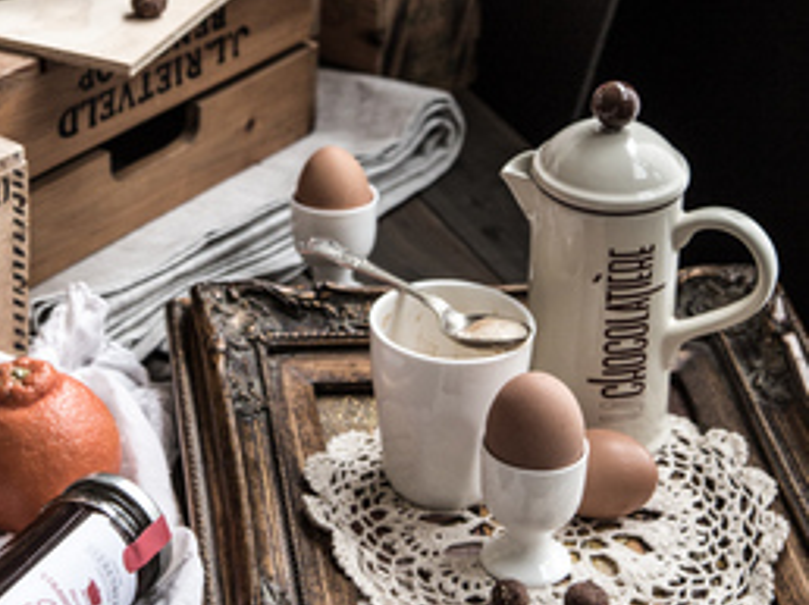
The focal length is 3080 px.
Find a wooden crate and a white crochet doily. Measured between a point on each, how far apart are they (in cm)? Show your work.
Wooden crate: pixel (114, 95), depth ≈ 171.8 cm
White crochet doily: pixel (625, 556), depth ≈ 141.1 cm
Offset in the image plane ≈ 32.0 cm
Depth offset = 171.8 - 141.1 = 30.7 cm
Straight-line distance = √(offset in the image plane² + depth offset²) = √(32.0² + 30.7²) = 44.3 cm
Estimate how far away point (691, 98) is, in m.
1.88
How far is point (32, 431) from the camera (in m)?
1.44
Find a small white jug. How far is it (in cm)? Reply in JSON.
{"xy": [619, 261], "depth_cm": 143.2}
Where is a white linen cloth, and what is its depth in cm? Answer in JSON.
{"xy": [264, 202], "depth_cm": 178.9}
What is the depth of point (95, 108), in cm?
170.6
